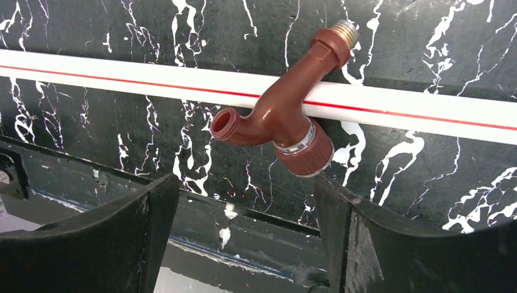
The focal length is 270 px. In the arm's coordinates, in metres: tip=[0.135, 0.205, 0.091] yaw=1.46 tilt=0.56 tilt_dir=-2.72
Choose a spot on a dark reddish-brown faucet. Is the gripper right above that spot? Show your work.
Dark reddish-brown faucet: pixel (277, 123)
Where the gripper would land: (277, 134)
Gap right in the picture ≈ 0.011 m
Gap up in the picture ≈ 0.026 m
Picture right, in the arm's axes = (cos(yaw), sin(yaw)) = (cos(1.46), sin(1.46)) = (0.111, 0.994)
Picture up, in the arm's axes = (-sin(yaw), cos(yaw)) = (-0.994, 0.111)
Move = gap right × picture right + gap up × picture up = 0.011 × (0.111, 0.994) + 0.026 × (-0.994, 0.111) = (-0.025, 0.014) m
Goal = tip + move = (0.135, 0.205) + (-0.025, 0.014) = (0.110, 0.219) m
Length of the move = √((-0.025)² + 0.014²) = 0.029 m
Lined up (within 0.02 m)? 0.029 ≥ 0.02, so no
